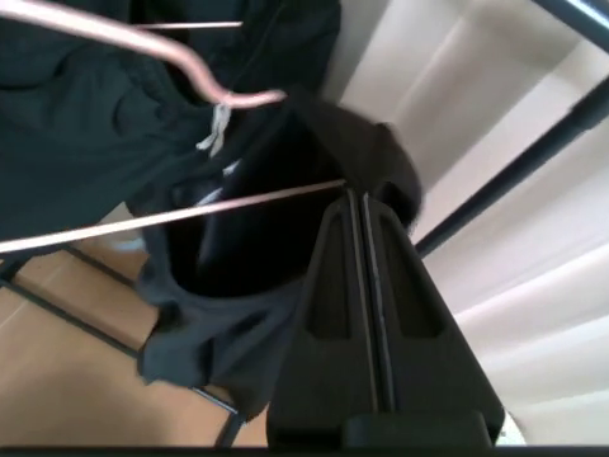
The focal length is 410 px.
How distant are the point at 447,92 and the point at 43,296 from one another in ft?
3.623

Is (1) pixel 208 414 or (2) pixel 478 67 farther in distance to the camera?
(1) pixel 208 414

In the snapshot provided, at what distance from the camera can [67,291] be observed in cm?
112.8

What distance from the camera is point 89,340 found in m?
1.089

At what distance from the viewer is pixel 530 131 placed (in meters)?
0.481

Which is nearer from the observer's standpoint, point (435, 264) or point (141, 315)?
point (435, 264)

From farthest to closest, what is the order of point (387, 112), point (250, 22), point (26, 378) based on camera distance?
point (26, 378) > point (387, 112) > point (250, 22)

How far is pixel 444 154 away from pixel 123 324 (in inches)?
37.90

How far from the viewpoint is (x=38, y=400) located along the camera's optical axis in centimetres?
99.3

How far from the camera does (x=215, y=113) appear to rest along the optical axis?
1.514 feet

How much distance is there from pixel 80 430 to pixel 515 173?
43.69 inches

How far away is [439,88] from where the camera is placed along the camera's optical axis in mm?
535

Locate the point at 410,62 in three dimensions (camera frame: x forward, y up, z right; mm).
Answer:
(515, 212, 137)

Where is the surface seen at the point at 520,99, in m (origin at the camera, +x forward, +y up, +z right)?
(0.466, 0.152, 0.256)

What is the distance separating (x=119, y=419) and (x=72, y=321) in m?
0.280

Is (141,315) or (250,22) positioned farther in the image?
(141,315)

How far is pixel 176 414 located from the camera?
1.083m

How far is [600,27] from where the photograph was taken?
0.236m

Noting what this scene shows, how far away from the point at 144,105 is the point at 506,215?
52.7cm

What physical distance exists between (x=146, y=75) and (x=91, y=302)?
935mm

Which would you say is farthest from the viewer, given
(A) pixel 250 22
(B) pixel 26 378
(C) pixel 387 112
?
(B) pixel 26 378

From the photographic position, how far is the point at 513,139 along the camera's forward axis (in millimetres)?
500

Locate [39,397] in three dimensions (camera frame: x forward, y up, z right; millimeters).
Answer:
(996, -404, -629)
